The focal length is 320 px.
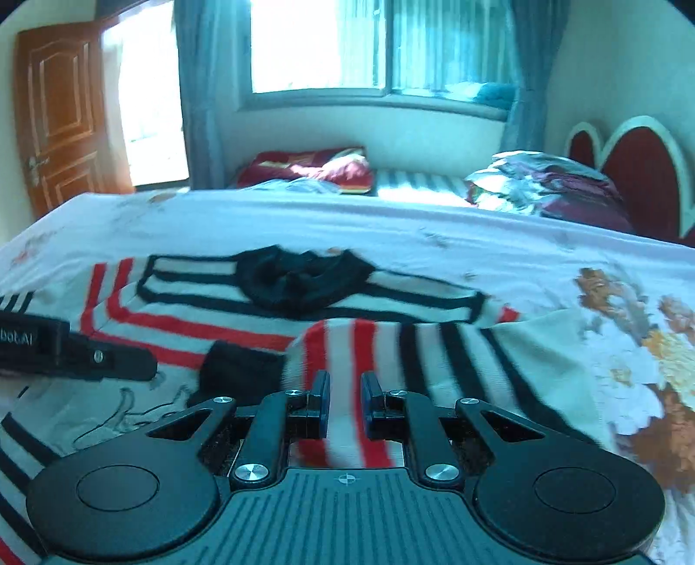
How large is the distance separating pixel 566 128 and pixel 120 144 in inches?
125.58

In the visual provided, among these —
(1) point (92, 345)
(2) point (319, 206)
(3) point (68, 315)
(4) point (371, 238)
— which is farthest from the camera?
(2) point (319, 206)

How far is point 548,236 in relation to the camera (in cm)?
44.6

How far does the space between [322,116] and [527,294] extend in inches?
67.66

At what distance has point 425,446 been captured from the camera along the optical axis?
0.066 m

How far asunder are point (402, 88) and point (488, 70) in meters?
0.562

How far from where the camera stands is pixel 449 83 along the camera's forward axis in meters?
1.556

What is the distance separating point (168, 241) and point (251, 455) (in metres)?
0.444

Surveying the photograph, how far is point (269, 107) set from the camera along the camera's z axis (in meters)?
1.641

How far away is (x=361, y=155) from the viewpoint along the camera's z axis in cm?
156.4

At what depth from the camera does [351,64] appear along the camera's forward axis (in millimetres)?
1565

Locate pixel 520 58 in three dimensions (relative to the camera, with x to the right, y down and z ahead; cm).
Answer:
(95.2, -132.5, 121.3)

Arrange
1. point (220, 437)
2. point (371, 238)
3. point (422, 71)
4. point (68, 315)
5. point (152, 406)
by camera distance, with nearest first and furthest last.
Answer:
1. point (220, 437)
2. point (152, 406)
3. point (68, 315)
4. point (371, 238)
5. point (422, 71)

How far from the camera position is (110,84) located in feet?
5.133

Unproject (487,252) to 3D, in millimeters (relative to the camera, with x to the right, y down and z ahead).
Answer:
(187, -63, 401)

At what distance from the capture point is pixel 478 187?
1.312 m

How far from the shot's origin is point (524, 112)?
4.612ft

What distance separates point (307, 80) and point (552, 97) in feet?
4.887

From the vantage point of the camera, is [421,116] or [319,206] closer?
[319,206]

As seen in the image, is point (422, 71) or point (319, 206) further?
point (422, 71)

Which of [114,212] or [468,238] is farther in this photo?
[114,212]

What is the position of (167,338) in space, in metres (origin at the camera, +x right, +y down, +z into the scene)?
(-0.164, 0.035, 0.264)

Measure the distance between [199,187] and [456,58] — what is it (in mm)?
1743
